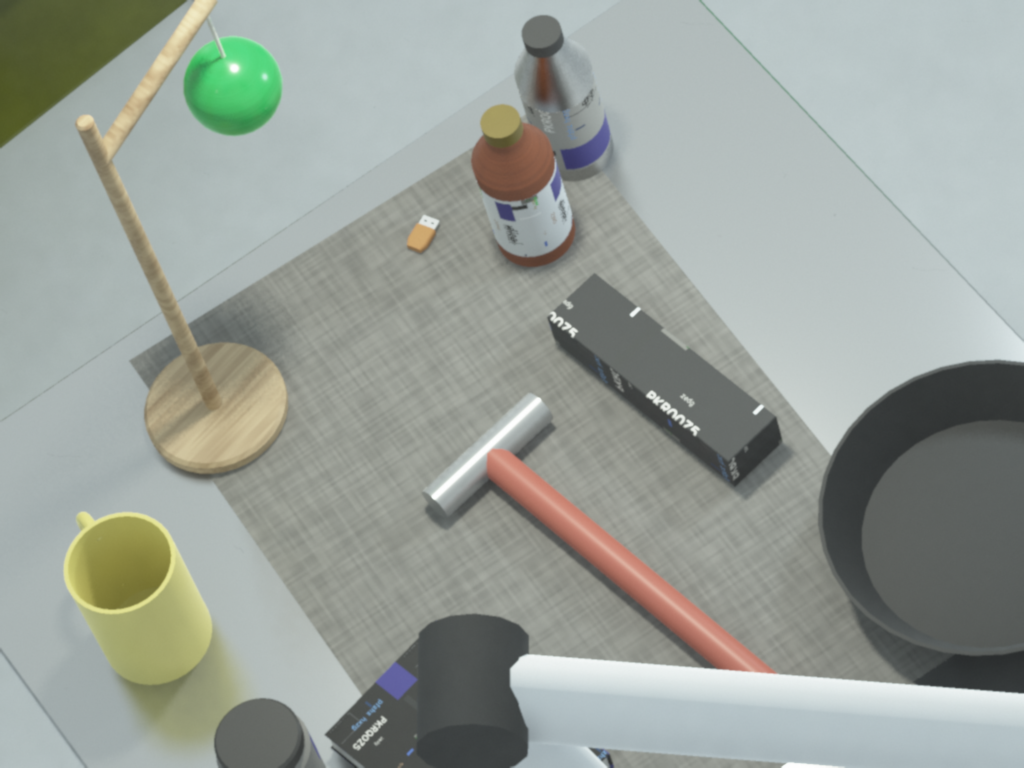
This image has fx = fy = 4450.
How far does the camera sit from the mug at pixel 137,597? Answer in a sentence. I'd estimate 3.29 meters.
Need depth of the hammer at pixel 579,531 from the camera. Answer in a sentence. The depth is 3.23 meters.
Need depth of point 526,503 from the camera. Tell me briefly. Estimated at 3.26 meters.
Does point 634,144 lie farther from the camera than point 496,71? No
